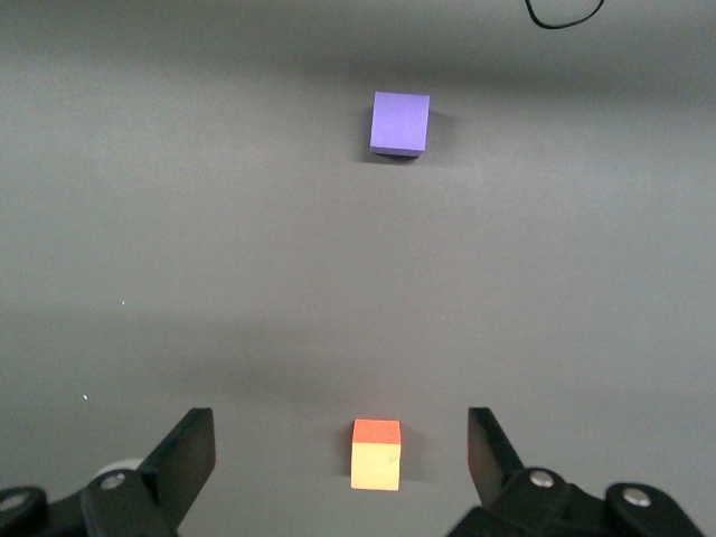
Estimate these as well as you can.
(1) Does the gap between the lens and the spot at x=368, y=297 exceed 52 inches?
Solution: Nope.
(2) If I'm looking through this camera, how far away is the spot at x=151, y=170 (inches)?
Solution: ~21.9 inches.
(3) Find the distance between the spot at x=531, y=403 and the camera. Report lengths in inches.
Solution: ~22.7 inches.
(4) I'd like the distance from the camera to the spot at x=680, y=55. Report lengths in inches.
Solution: ~20.2 inches.
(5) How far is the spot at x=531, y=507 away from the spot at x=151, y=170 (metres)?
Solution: ~0.584 metres.
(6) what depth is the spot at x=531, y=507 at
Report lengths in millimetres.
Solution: ~95 millimetres.
